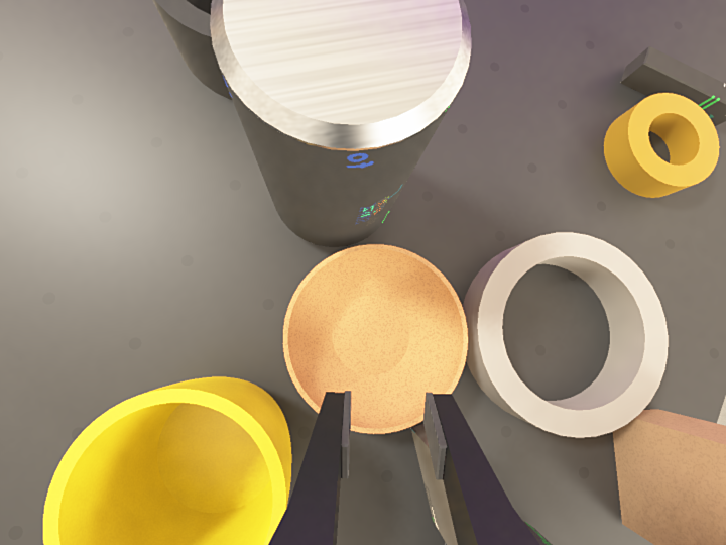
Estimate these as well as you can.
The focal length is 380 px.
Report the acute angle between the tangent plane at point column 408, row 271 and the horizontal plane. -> 52°
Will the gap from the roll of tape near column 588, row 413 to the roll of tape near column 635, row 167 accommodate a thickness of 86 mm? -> no
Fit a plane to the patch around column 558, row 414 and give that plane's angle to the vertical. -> 89°
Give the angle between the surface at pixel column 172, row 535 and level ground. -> 85°
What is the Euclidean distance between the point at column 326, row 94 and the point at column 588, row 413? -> 188 mm
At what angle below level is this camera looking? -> 80°
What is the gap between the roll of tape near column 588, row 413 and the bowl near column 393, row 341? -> 6 mm
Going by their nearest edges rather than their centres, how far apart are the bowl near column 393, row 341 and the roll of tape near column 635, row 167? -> 134 mm
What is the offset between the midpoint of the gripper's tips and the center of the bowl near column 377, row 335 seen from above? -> 23 mm
